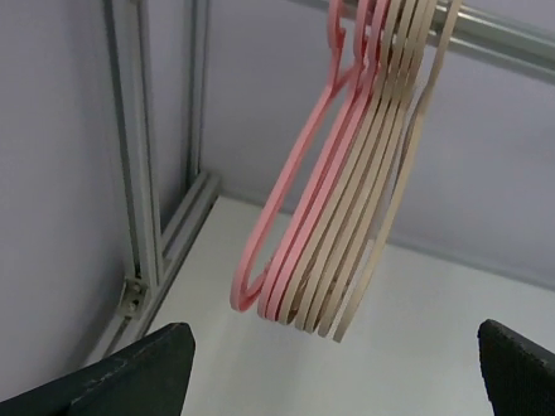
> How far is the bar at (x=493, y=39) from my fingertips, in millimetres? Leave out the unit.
330
